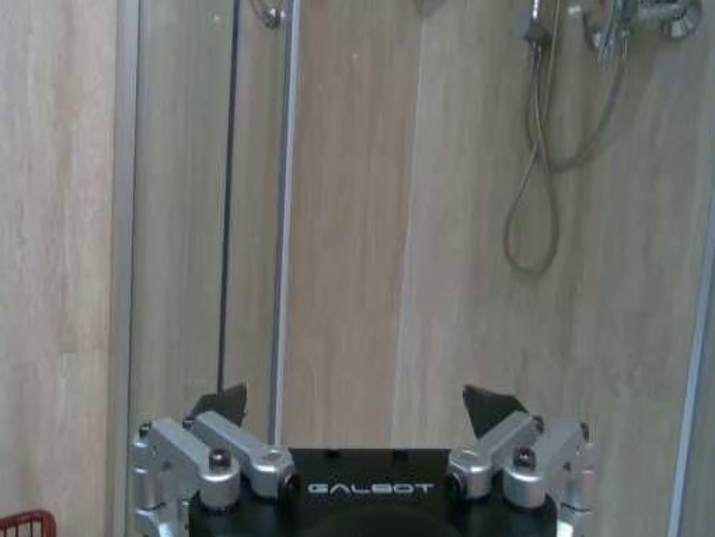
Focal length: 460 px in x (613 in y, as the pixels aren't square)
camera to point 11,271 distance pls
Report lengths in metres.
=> Approx. 0.73 m.
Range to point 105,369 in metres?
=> Approx. 0.85 m.
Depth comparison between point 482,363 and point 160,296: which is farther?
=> Point 482,363.
